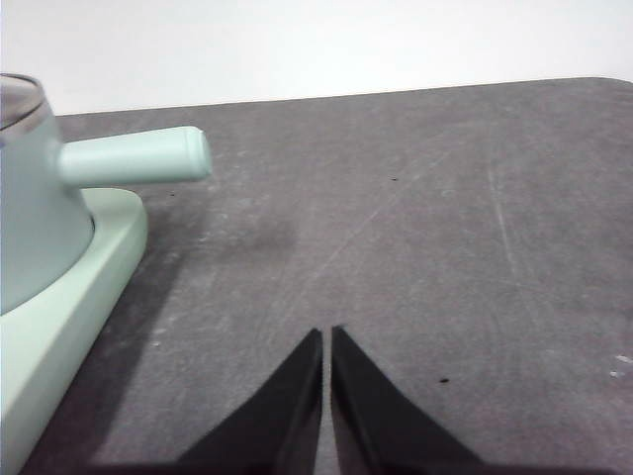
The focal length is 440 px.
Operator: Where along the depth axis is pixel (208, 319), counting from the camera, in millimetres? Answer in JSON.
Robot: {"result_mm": 304}
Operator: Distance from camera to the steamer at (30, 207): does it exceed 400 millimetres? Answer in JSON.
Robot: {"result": false}
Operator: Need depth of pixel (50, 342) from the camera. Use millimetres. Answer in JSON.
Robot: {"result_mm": 219}
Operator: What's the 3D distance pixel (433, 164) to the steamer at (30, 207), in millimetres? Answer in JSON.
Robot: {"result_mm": 370}
